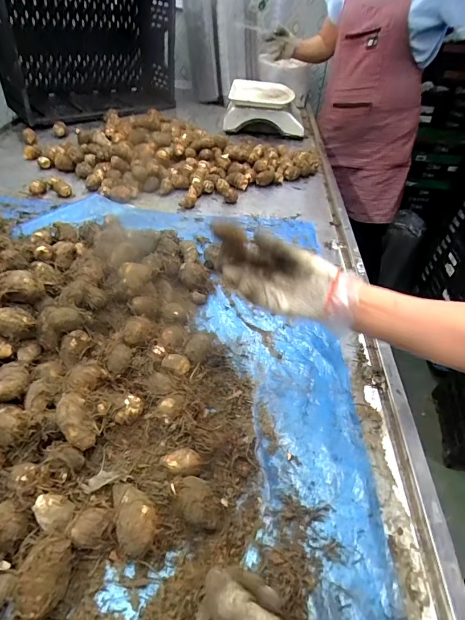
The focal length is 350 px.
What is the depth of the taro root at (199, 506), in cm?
37.5
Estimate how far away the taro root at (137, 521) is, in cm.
36.4
